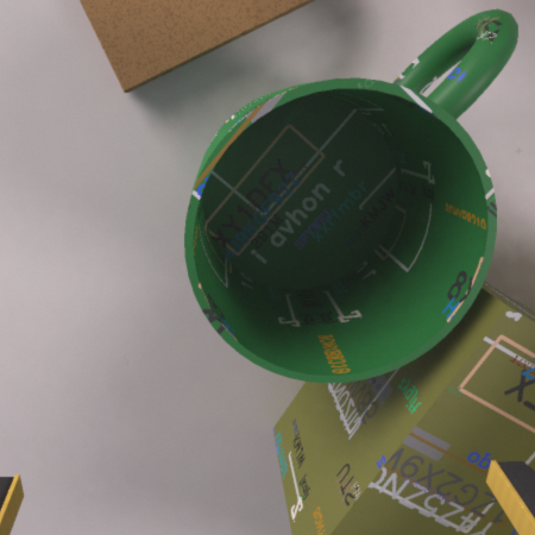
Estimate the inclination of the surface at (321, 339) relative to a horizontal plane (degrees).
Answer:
89
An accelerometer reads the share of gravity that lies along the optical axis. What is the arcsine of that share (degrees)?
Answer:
72
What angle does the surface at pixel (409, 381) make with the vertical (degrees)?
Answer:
0
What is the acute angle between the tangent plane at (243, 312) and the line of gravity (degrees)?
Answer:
1
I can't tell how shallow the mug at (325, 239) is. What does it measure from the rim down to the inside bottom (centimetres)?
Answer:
7
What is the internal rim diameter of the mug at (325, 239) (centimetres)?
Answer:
8
